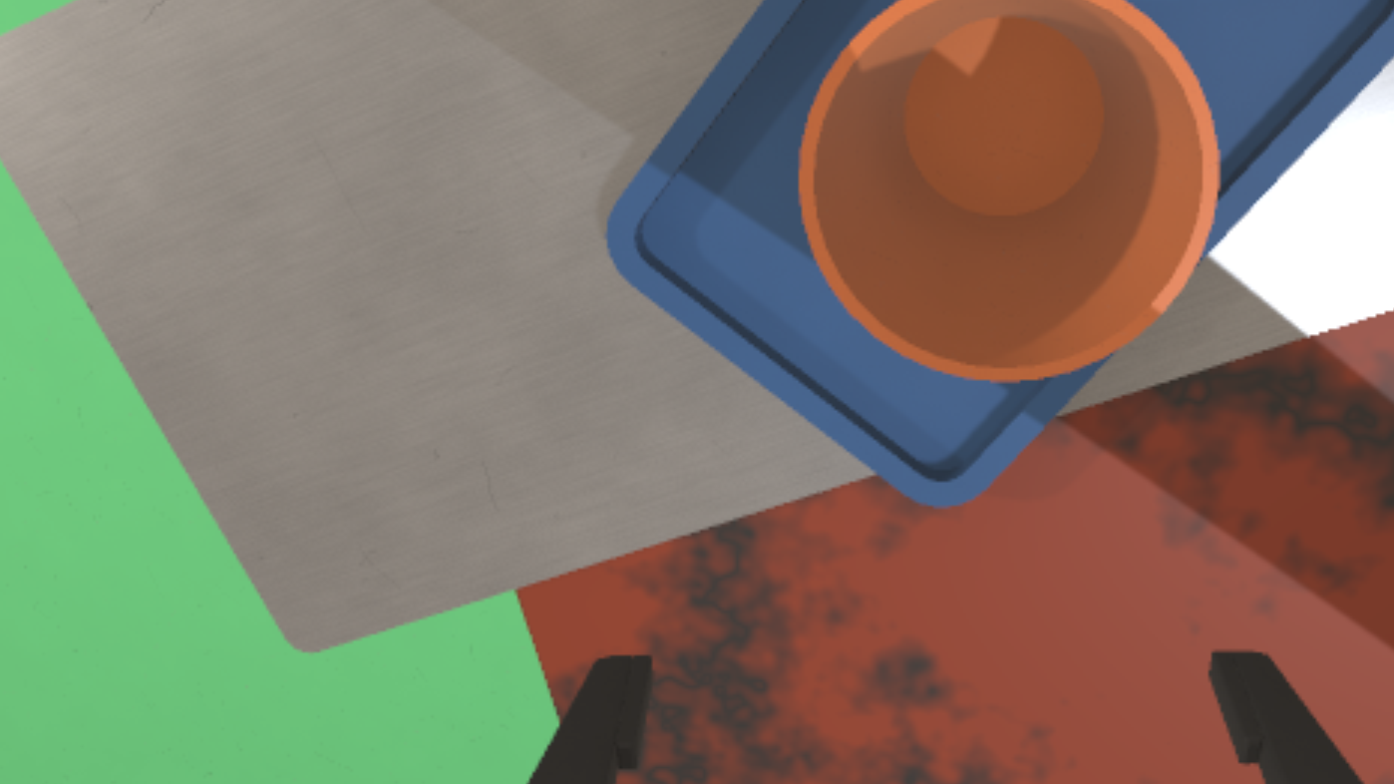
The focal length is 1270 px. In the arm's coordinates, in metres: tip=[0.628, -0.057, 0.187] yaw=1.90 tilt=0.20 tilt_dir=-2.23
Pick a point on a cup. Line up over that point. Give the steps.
Cup: at (1009, 175)
Spot straight below the gripper: (959, 340)
Gap right in the image: about 0.010 m
Gap up in the image: about 0.021 m
Image right, in the arm's axes = (cos(yaw), sin(yaw)) = (cos(1.90), sin(1.90)) = (-0.323, 0.946)
Image up, in the arm's axes = (-sin(yaw), cos(yaw)) = (-0.946, -0.323)
Move = gap right * image right + gap up * image up = 0.010 * (-0.323, 0.946) + 0.021 * (-0.946, -0.323) = (-0.023, 0.003) m
Goal = tip + move = (0.628, -0.057) + (-0.023, 0.003) = (0.605, -0.054) m
Length of the move = sqrt((-0.023)^2 + 0.003^2) = 0.023 m
Lined up before the move (within 0.02 m)? 0.023 >= 0.02, so no
